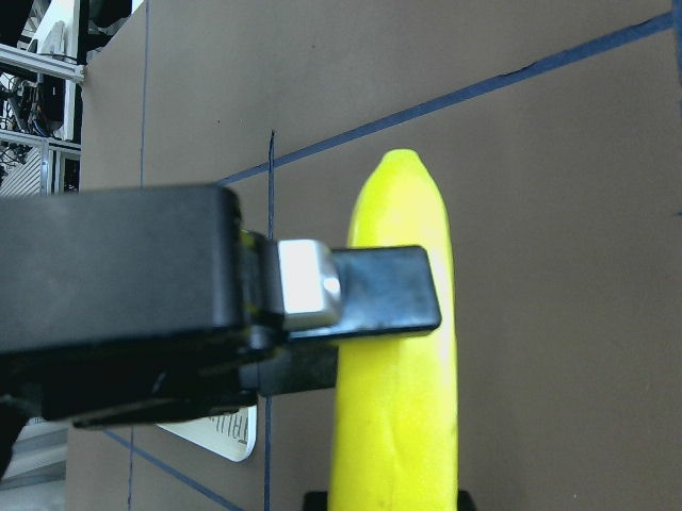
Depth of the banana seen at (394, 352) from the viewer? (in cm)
About 12.3 cm from the camera.
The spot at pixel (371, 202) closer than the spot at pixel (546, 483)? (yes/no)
Yes.
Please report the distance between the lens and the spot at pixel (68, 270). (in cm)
Roughly 9.5 cm from the viewpoint.
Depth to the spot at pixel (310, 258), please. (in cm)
Looks like 12.0 cm.
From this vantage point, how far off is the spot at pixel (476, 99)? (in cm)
36.6 cm or so.
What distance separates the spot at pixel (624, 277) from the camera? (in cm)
Somewhere near 28.5 cm.
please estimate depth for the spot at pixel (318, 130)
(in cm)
That's 50.3 cm.
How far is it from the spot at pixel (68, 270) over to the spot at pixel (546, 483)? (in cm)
~31.6 cm
